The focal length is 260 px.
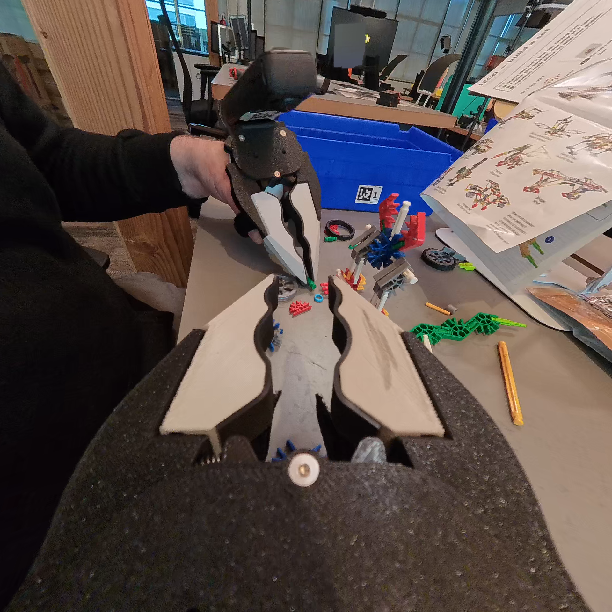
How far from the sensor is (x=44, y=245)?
21.1 centimetres

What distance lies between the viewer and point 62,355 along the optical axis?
0.614 ft

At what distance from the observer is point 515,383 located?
0.225 m

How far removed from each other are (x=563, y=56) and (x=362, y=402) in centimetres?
52.0

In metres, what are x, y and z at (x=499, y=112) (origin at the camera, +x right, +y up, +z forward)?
(0.260, 0.260, 0.345)

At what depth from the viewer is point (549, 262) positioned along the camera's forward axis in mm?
250

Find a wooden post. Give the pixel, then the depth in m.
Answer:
[109,99], 0.566 m

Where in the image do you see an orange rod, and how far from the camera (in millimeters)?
(510, 384), 217 millimeters

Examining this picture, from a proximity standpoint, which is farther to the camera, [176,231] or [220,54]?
[220,54]

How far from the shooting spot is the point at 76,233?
1.577 metres

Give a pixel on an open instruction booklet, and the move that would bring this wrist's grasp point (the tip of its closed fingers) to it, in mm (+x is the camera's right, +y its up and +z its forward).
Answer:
(529, 165), offset (213, 118, 92)

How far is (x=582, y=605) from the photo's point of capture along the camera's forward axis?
4.0 cm

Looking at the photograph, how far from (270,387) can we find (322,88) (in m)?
1.048

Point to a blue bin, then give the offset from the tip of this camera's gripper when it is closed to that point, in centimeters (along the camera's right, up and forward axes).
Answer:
(364, 159), offset (8.5, 20.1, 22.5)

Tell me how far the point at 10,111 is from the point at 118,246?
1.546 m

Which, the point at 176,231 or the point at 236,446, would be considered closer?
the point at 236,446

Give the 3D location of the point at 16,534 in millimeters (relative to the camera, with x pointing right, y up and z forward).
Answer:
(-171, -135, 152)

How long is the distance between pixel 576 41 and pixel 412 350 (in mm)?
509

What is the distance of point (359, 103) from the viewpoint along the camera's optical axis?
760mm

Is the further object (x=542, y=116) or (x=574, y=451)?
(x=542, y=116)

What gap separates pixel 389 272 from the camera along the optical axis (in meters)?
0.211

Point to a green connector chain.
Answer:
(453,328)
